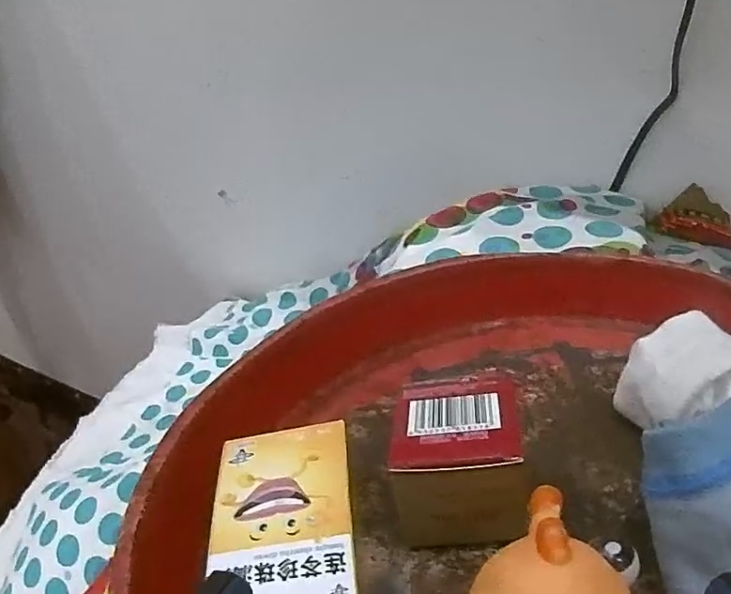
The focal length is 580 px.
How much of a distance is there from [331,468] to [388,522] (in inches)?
1.34

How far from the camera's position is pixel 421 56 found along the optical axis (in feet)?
1.510

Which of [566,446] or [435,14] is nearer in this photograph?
[566,446]

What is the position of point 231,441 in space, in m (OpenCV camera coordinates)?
(-0.055, 0.055, 0.223)

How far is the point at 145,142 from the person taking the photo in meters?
0.717

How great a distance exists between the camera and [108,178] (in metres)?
0.806

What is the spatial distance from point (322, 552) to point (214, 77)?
22.07 inches

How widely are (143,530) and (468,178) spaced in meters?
0.398

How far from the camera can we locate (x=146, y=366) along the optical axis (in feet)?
2.099

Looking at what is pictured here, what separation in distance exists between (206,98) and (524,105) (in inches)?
14.30

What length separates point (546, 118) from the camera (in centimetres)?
42.8

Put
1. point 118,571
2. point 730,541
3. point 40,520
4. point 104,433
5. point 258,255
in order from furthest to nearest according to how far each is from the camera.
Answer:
point 258,255, point 104,433, point 40,520, point 118,571, point 730,541

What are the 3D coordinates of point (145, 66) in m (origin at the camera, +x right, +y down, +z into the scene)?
(-0.280, -0.294, 0.646)

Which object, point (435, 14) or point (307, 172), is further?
point (307, 172)

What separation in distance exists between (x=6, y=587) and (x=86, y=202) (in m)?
0.657

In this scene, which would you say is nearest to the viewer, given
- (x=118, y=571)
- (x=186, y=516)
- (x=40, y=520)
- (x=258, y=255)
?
(x=118, y=571)

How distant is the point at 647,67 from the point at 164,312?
76.6 centimetres

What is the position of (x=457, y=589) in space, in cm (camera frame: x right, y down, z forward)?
(2.9, 9.9, 17.7)

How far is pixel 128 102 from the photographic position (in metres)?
0.698

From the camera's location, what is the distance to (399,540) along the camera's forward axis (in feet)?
0.663

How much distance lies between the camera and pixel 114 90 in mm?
701

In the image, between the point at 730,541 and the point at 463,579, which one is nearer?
the point at 730,541

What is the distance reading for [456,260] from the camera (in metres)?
0.311
